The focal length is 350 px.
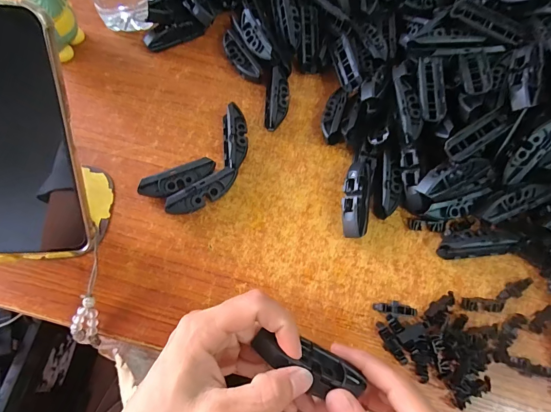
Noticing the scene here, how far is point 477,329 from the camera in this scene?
29.1cm

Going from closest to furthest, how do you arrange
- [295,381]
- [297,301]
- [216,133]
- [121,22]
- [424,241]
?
[295,381] < [297,301] < [424,241] < [216,133] < [121,22]

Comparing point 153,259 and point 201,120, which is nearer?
point 153,259

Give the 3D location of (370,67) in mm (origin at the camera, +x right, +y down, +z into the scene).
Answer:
(102, -150, 383)

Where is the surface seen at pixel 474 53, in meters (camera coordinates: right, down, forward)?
(0.190, -0.146, 0.341)

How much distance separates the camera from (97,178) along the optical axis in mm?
325

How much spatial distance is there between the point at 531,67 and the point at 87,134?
414mm

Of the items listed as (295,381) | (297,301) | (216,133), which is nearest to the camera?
(295,381)

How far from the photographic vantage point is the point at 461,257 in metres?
0.320

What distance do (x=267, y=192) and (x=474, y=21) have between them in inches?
10.41

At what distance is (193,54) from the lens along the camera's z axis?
0.404m

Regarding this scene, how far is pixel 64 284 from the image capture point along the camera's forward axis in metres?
0.284

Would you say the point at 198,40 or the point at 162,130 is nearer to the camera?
the point at 162,130

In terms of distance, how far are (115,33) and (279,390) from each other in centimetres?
42.0

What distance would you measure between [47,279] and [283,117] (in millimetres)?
261

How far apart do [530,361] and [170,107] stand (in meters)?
0.401

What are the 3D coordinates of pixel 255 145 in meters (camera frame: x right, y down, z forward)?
(-0.020, -0.062, 0.356)

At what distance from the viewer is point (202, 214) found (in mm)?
321

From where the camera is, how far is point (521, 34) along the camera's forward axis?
1.142 feet

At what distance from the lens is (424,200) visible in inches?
12.67

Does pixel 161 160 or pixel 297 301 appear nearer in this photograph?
pixel 297 301

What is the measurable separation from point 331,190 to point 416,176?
0.255ft

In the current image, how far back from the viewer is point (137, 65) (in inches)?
15.25
